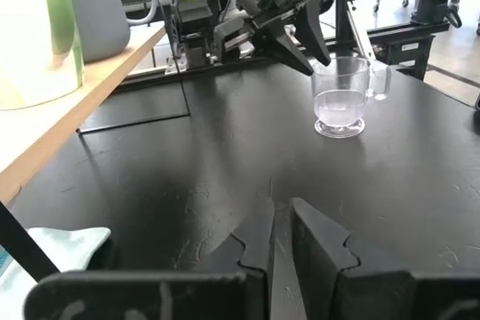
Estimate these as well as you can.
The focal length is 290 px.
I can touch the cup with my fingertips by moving 9.6 centimeters right, 3.1 centimeters up and 24.7 centimeters forward.
